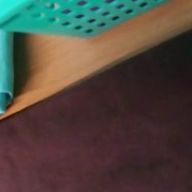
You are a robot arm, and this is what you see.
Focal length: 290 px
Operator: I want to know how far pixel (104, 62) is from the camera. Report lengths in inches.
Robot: 8.1
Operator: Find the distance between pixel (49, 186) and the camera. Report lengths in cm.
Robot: 21.3
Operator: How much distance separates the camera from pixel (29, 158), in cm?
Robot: 22.9
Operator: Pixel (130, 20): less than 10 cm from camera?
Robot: Nope.
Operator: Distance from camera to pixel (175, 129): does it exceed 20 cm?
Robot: Nope.
